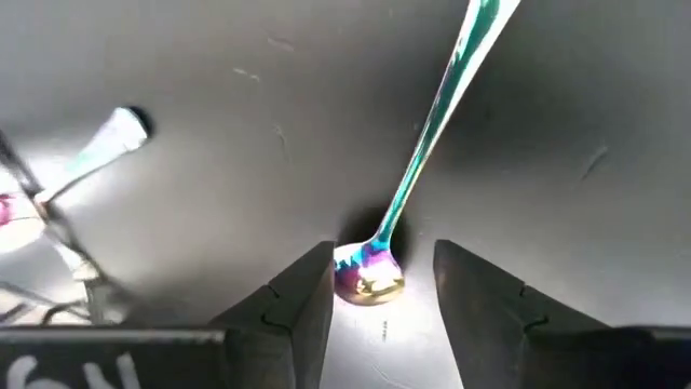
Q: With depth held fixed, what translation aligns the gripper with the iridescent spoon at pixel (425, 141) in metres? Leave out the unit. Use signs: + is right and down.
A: (0.017, -0.030)
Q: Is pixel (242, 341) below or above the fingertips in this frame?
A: below
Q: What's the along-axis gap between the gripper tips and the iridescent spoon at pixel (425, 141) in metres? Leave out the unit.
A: 0.031
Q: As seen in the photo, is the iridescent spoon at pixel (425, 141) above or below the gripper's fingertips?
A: above
